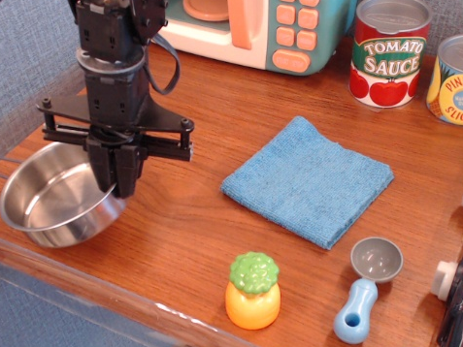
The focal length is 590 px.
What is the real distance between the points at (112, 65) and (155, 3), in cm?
4.4
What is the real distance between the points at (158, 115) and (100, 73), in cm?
5.7
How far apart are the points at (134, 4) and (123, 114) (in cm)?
7.8
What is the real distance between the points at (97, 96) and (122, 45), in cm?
4.3
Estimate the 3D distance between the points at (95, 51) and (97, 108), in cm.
4.0
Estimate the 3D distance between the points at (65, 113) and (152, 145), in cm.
5.9
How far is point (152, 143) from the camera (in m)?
0.399
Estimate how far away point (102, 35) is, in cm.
33.8
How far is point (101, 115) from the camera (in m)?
0.377
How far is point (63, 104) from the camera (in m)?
0.390
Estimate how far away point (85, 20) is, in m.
0.335
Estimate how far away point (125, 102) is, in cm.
36.8
